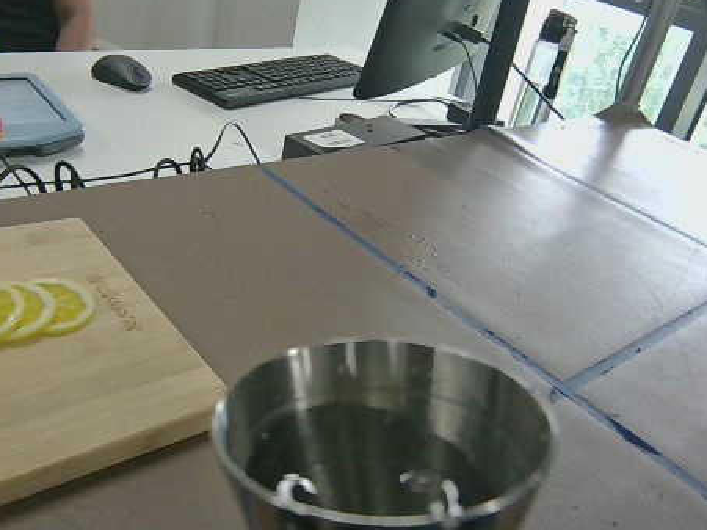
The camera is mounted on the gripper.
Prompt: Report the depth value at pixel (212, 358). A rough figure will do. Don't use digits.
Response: Forty-nine centimetres

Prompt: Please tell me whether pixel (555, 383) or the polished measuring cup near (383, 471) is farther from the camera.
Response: Pixel (555, 383)

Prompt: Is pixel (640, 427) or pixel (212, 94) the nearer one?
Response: Pixel (640, 427)

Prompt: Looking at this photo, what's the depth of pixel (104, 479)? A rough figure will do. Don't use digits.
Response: Thirty-eight centimetres

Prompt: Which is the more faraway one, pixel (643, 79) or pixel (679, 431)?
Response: Pixel (643, 79)

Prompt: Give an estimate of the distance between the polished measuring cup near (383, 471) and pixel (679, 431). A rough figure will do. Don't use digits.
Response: Forty-four centimetres

